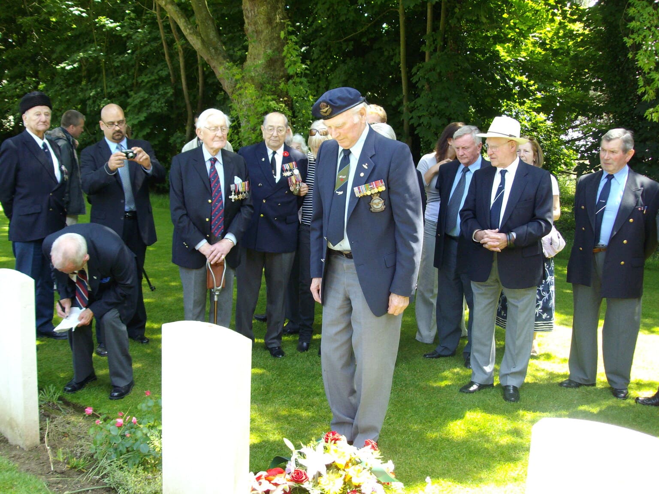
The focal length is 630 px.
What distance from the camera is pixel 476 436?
14.9 feet

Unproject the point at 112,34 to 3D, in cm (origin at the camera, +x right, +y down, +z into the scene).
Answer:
(-685, -670, 1977)

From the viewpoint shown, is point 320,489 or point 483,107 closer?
point 320,489

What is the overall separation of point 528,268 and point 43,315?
16.1 ft

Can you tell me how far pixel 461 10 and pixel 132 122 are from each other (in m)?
9.95

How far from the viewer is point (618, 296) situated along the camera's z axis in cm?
527

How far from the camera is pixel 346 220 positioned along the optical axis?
3980 mm

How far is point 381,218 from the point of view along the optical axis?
3932 mm

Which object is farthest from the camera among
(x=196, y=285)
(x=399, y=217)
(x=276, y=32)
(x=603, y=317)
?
(x=276, y=32)

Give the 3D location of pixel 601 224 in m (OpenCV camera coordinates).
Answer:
(2.36, -0.20, 5.44)

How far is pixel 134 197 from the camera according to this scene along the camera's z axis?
20.6 feet

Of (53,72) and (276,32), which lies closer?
(276,32)

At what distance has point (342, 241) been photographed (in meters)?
4.05

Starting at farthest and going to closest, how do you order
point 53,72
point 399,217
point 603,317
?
point 53,72 > point 603,317 > point 399,217

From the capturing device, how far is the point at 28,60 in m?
21.2

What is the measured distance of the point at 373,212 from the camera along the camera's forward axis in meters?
3.92

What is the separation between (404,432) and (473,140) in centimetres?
283

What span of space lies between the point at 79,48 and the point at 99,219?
16.2m

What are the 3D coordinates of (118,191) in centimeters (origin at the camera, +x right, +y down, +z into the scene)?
(-207, -55, 616)

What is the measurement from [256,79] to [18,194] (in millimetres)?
5618

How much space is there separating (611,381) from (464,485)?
2.28m

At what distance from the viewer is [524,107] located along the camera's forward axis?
632 inches

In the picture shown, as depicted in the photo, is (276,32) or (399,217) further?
(276,32)
